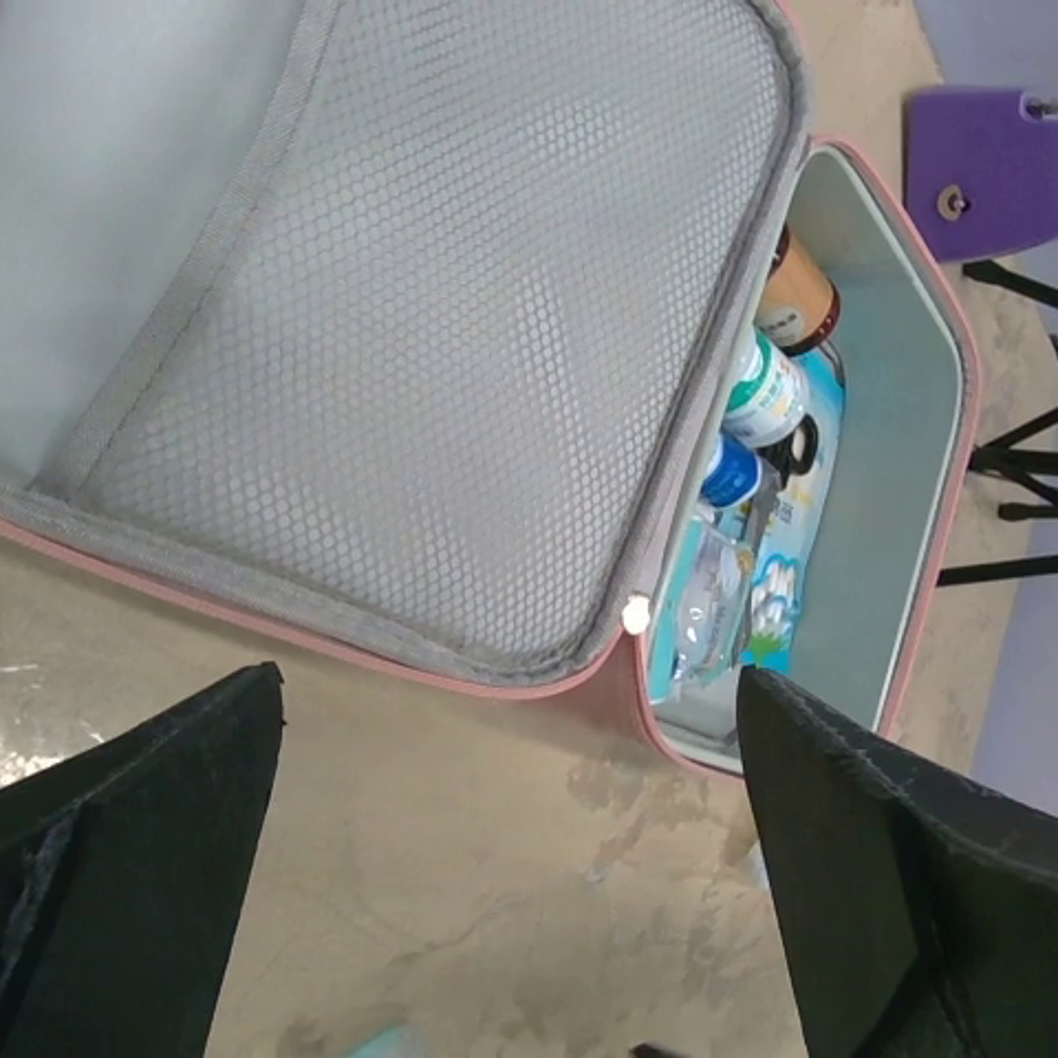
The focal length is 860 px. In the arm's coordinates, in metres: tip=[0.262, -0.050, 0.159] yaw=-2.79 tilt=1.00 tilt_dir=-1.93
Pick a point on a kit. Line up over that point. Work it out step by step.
Kit: at (322, 320)
Spot straight below the gripper: (237, 589)
Error right in the image ≈ 0.025 m
Error up in the image ≈ 0.068 m
Image right, in the arm's axes = (cos(yaw), sin(yaw)) = (cos(-2.79), sin(-2.79)) = (-0.939, -0.344)
Image up, in the arm's axes = (-sin(yaw), cos(yaw)) = (0.344, -0.939)
Move = error right · image right + error up · image up = 0.025 · (-0.939, -0.344) + 0.068 · (0.344, -0.939) = (0.000, -0.072) m
Goal = tip + move = (0.262, -0.050) + (0.000, -0.072) = (0.262, -0.122) m
Distance to move = √(0.000² + (-0.072)²) = 0.072 m
Lined up to begin with (within 0.02 m)? 0.072 ≥ 0.02, so no
